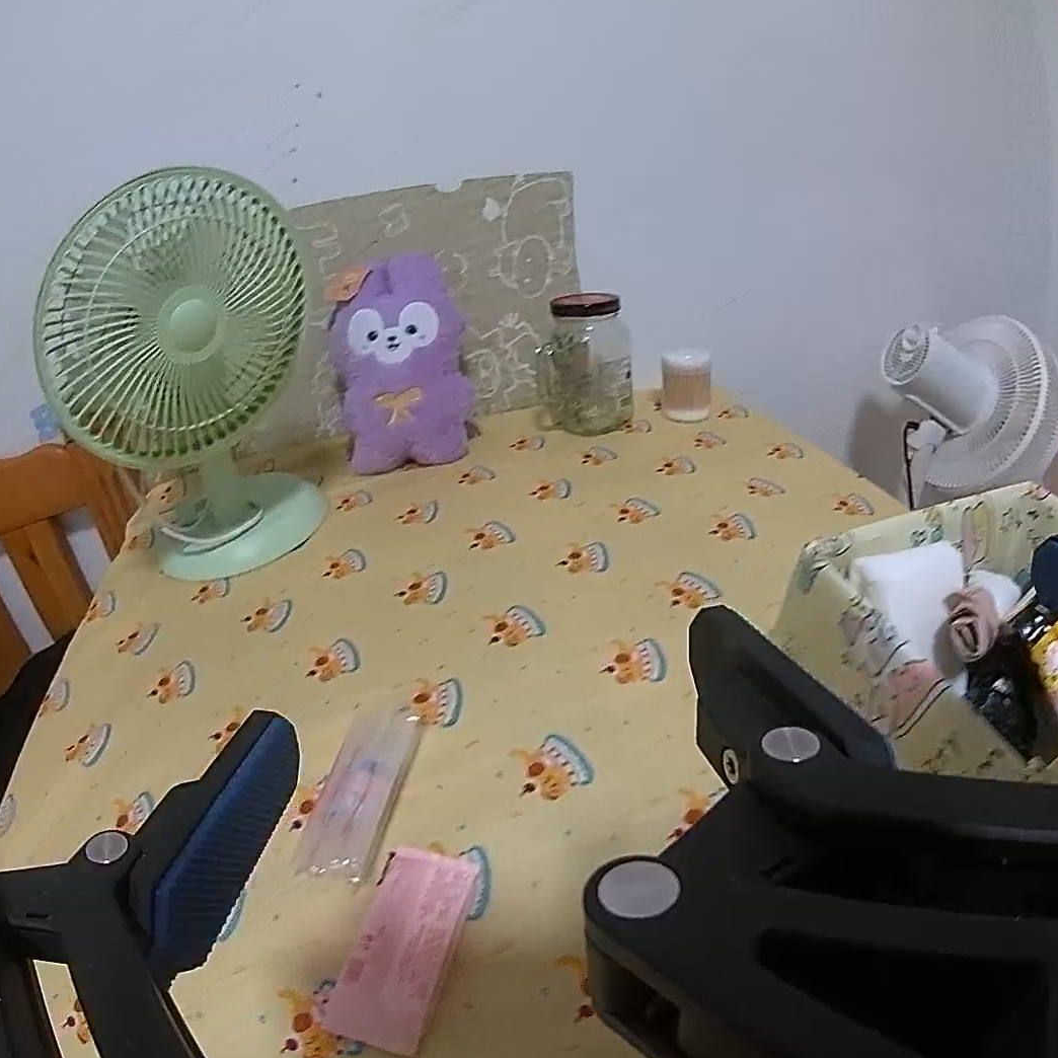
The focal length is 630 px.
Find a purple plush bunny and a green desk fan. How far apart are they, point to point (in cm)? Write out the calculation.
Purple plush bunny: at (399, 330), depth ~ 57.2 cm
Green desk fan: at (174, 294), depth ~ 33.2 cm
Offset in the image plane ~ 11.1 cm
Depth offset = 57.2 - 33.2 = 24.0 cm
Distance = sqrt(offset in the image plane**2 + depth offset**2) = sqrt(11.1**2 + 24.0**2) = 26.4 cm
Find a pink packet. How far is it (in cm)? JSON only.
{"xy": [382, 998], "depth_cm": 18.6}
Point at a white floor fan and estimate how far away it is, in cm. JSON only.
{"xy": [990, 390], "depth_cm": 65.5}
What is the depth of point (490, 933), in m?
0.217
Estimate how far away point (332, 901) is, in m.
0.231
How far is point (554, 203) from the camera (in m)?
0.621
